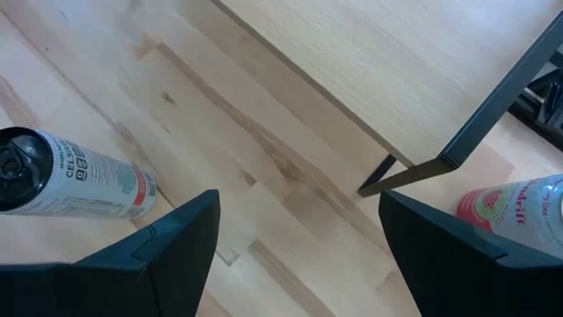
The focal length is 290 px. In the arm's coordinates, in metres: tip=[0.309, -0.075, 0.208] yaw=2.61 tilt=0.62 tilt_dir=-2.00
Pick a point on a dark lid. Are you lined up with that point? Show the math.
Dark lid: pixel (26, 154)
Spot straight below the gripper: (304, 224)
Error right in the image ≈ -0.175 m
Error up in the image ≈ 0.037 m
Image right, in the arm's axes = (cos(yaw), sin(yaw)) = (cos(2.61), sin(2.61)) = (-0.862, 0.507)
Image up, in the arm's axes = (-sin(yaw), cos(yaw)) = (-0.507, -0.862)
Move = error right * image right + error up * image up = -0.175 * (-0.862, 0.507) + 0.037 * (-0.507, -0.862) = (0.132, -0.121) m
New position = tip + move = (0.309, -0.075) + (0.132, -0.121) = (0.441, -0.196) m
Distance to move = sqrt(0.132^2 + (-0.121)^2) = 0.179 m
Lined up (within 0.02 m)? 0.179 >= 0.02, so no
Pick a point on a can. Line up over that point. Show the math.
Can: pixel (63, 180)
Spot straight below the gripper: (304, 224)
Error right in the image ≈ -0.158 m
Error up in the image ≈ 0.023 m
Image right, in the arm's axes = (cos(yaw), sin(yaw)) = (cos(2.61), sin(2.61)) = (-0.862, 0.507)
Image up, in the arm's axes = (-sin(yaw), cos(yaw)) = (-0.507, -0.862)
Move = error right * image right + error up * image up = -0.158 * (-0.862, 0.507) + 0.023 * (-0.507, -0.862) = (0.125, -0.100) m
New position = tip + move = (0.309, -0.075) + (0.125, -0.100) = (0.434, -0.175) m
Distance to move = sqrt(0.125^2 + (-0.100)^2) = 0.160 m
Lined up before moving (within 0.02 m)? 0.160 >= 0.02, so no
